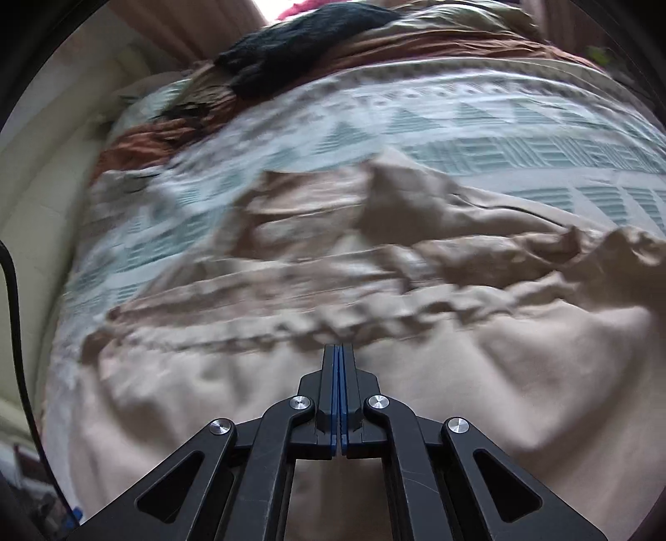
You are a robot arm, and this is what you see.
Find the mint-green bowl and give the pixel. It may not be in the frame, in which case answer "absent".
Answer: absent
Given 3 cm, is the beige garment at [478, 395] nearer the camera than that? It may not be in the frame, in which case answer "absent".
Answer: no
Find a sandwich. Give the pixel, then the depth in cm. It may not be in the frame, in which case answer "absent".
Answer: absent
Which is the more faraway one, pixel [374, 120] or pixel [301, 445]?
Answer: pixel [374, 120]
